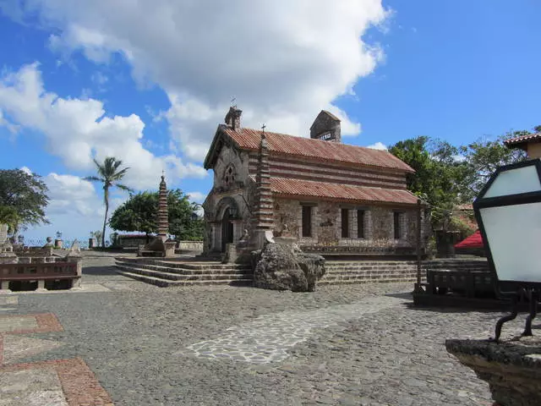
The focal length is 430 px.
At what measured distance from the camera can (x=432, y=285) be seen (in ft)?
41.4

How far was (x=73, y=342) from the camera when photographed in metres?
7.09

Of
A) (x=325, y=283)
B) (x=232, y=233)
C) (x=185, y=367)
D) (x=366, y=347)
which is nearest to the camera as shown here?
(x=185, y=367)

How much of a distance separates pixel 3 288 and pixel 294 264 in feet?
31.6

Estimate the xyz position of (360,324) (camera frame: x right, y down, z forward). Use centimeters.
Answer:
(183, 247, 885)

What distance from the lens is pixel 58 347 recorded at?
22.1 feet

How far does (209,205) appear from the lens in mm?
26500

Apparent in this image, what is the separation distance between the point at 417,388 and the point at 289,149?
2098 centimetres

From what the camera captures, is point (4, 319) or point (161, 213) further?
point (161, 213)

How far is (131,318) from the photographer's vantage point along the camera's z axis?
9.32 m

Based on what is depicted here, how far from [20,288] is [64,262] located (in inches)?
64.8

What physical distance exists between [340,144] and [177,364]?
82.8 feet

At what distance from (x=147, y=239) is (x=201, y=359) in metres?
43.7

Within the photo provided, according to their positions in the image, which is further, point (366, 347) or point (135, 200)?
point (135, 200)

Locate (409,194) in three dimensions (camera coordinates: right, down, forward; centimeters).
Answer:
(911, -53, 2845)

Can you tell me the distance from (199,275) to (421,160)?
2620 cm

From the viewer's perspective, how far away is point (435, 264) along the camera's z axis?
23.8 m

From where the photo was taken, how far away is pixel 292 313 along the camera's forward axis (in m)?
10.3

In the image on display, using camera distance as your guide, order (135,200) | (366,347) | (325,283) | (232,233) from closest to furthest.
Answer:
(366,347), (325,283), (232,233), (135,200)

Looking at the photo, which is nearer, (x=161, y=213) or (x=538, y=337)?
(x=538, y=337)

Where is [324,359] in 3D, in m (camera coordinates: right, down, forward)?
(0.77, 2.26, 6.26)

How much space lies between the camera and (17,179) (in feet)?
179

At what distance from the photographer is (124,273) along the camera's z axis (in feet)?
67.4
